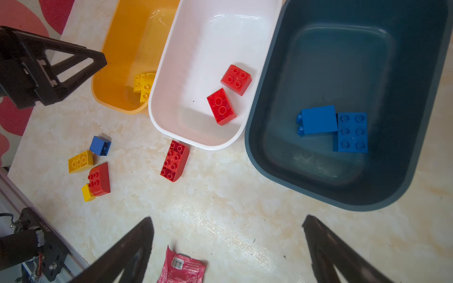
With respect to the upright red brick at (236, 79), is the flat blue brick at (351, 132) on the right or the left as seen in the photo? right
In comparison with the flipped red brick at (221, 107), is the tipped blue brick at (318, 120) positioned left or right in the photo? right
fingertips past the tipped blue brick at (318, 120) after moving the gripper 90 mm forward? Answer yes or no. No.
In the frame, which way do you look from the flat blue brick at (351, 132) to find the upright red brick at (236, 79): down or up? up
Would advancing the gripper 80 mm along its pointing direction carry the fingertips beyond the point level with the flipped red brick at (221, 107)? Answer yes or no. No.
